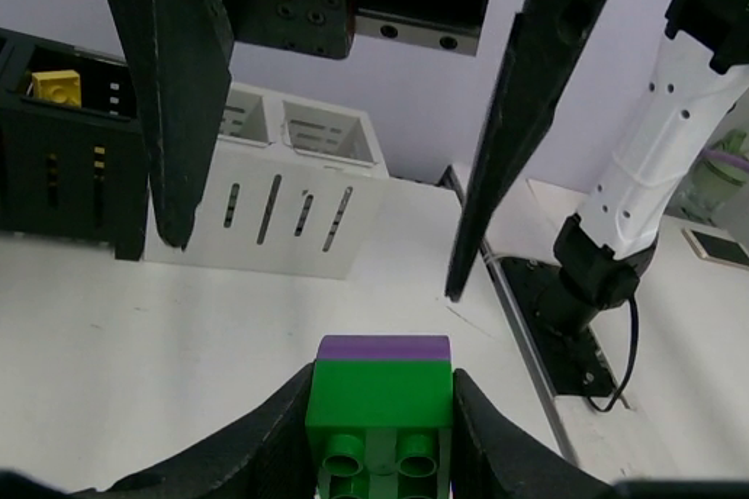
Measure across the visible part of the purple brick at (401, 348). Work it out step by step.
Real size ≈ 3.1 cm
Endpoints: (320, 348), (449, 348)
Size in the image = 449 − 320 = 129 px
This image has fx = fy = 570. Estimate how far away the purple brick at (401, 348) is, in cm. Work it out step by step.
Distance from the camera = focal length × real size / size in the image = 570 × 3.1 / 129 = 13.7 cm
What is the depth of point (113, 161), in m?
0.416
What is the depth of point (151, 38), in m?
0.139
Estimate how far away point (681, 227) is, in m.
0.999
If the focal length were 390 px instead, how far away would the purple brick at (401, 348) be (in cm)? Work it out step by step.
Distance from the camera = focal length × real size / size in the image = 390 × 3.1 / 129 = 9.4 cm
